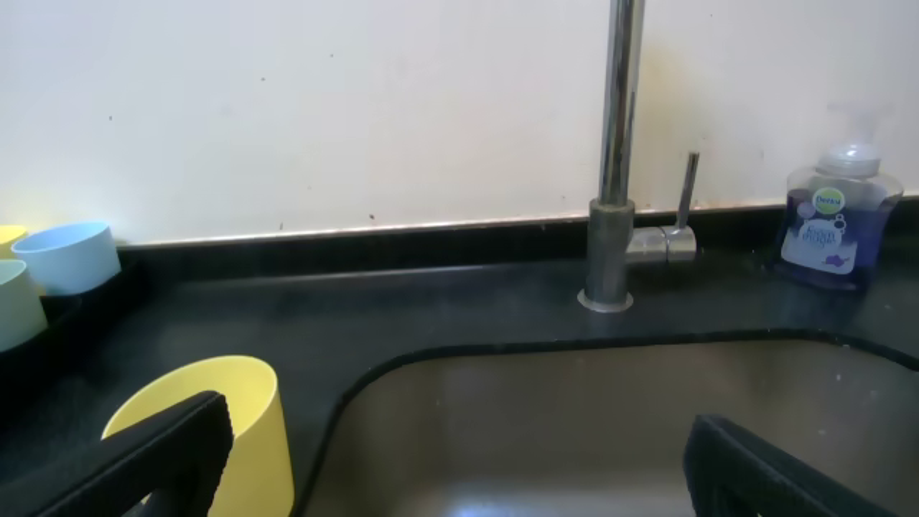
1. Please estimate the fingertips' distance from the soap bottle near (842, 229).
44.8 cm
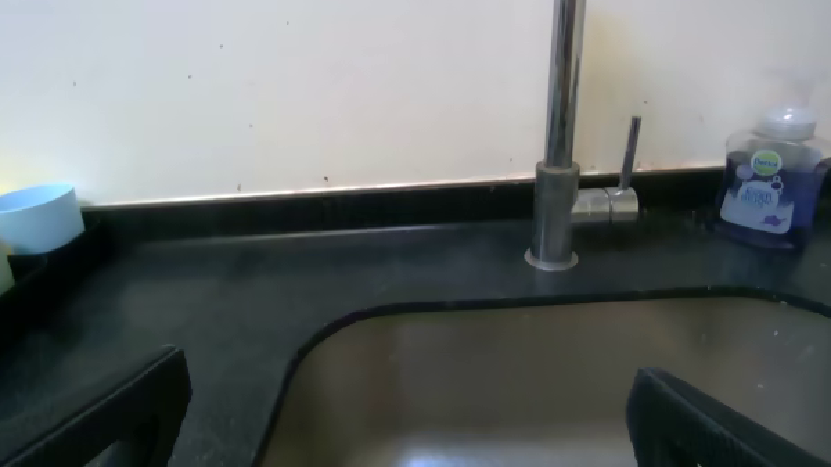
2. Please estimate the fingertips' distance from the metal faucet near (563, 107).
32.0 cm
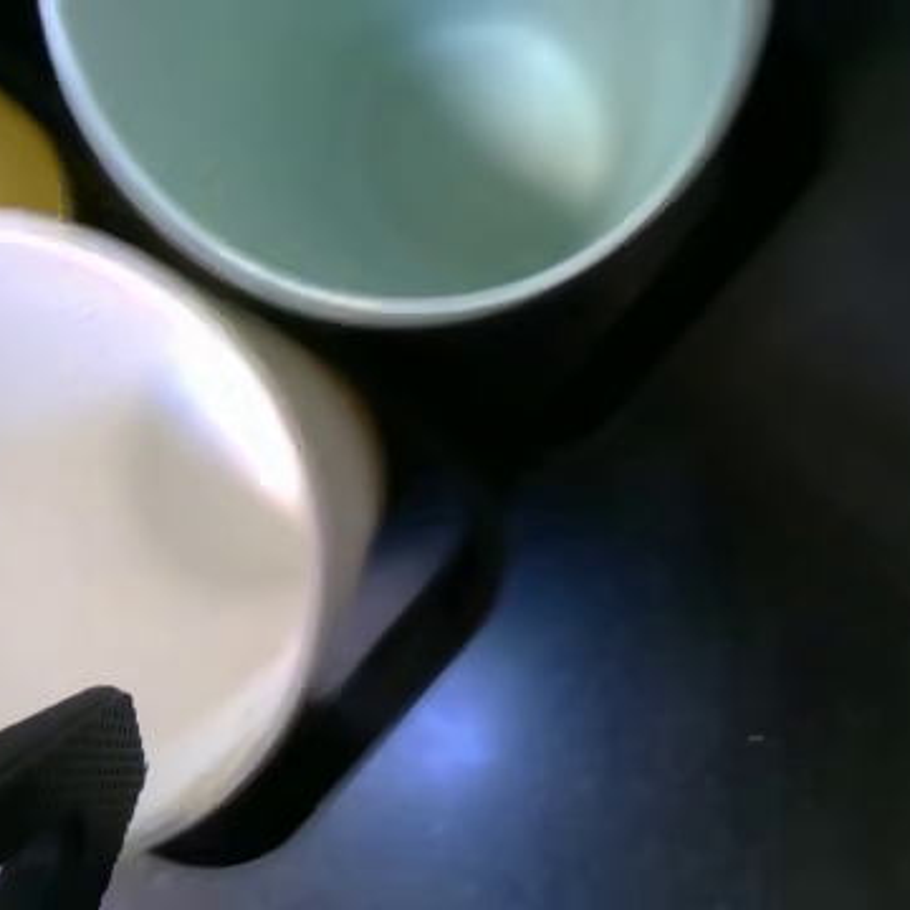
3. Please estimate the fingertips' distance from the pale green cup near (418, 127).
12.0 cm
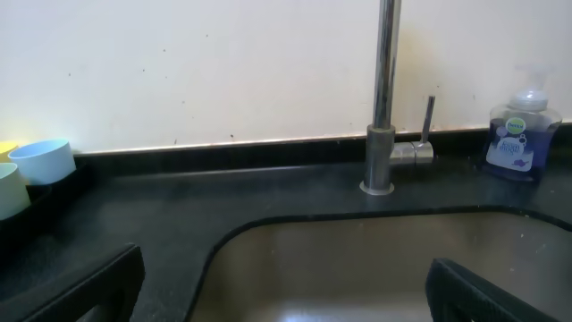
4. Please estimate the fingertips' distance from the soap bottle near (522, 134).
44.6 cm
